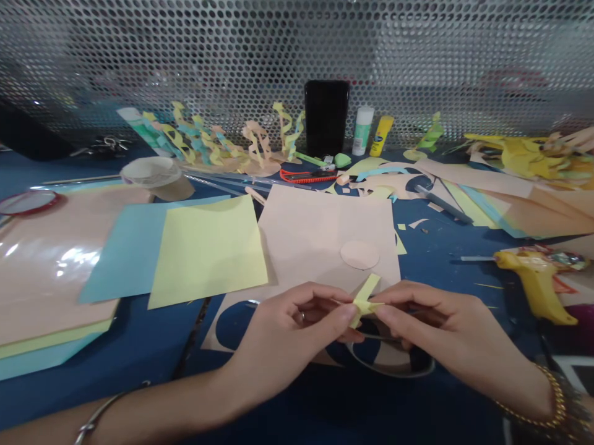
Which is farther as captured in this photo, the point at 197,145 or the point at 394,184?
the point at 197,145

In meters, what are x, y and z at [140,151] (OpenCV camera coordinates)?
(-0.354, -0.216, 0.496)

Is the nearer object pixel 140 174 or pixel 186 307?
pixel 186 307

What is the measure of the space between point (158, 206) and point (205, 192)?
76mm

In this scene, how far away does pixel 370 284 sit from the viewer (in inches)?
9.02

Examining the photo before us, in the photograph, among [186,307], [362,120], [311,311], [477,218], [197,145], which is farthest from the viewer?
[197,145]

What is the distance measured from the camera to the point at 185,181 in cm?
36.4

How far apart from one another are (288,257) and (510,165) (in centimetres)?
50.0

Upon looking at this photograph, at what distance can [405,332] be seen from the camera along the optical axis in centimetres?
13.3

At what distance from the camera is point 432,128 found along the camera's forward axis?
1.145 feet

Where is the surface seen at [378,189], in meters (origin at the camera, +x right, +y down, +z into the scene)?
(0.150, -0.080, 0.339)

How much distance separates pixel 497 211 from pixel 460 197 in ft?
0.204

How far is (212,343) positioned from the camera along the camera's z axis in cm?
21.5

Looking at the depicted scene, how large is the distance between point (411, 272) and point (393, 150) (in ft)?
1.234

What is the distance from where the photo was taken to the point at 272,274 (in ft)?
0.838

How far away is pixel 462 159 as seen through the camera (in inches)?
14.96

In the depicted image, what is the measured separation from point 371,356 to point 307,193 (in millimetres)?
294

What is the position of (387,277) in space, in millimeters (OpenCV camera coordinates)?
(116, 94, 236)

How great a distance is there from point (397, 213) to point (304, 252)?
17.5cm

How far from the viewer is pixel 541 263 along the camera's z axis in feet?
0.675

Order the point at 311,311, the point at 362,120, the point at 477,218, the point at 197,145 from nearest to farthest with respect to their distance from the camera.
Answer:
the point at 311,311, the point at 477,218, the point at 362,120, the point at 197,145

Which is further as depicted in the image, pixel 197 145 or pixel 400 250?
pixel 197 145

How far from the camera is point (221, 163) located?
0.427 meters
